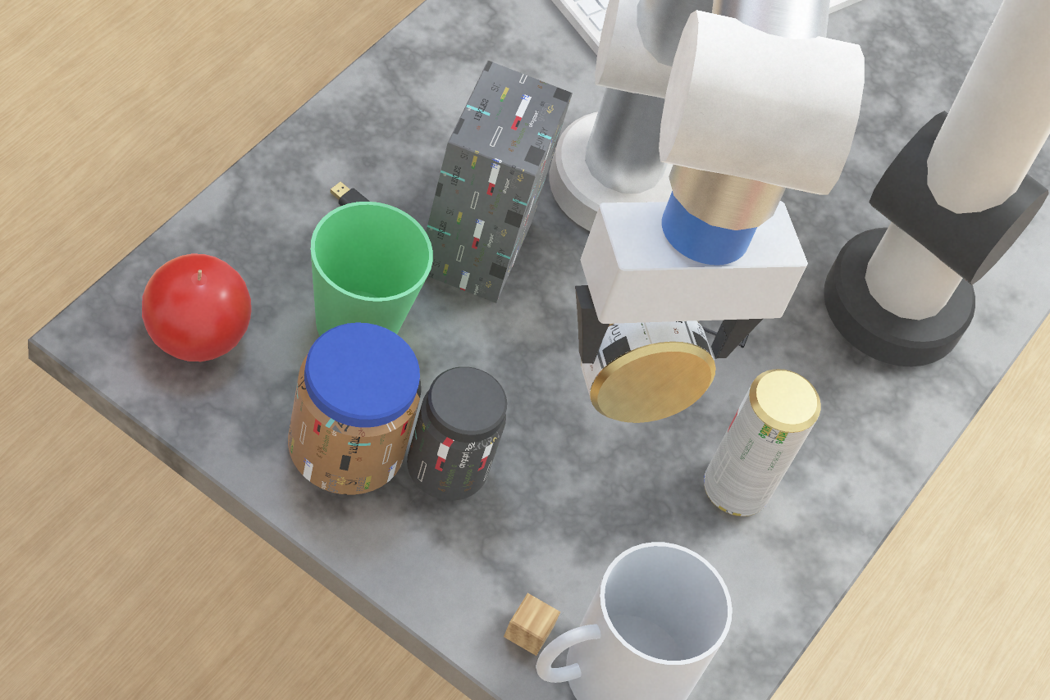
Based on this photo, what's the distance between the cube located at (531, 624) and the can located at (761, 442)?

Approximately 0.21 m

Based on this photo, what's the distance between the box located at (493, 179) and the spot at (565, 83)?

Approximately 0.29 m

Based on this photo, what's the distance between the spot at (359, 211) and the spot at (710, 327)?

Approximately 0.31 m

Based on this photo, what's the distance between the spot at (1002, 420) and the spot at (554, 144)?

Approximately 1.19 m

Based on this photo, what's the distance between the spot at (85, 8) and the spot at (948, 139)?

Approximately 1.50 m

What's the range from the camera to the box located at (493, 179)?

Approximately 1.46 m

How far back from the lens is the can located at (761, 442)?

Approximately 1.42 m

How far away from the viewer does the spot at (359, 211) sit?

Approximately 1.49 m

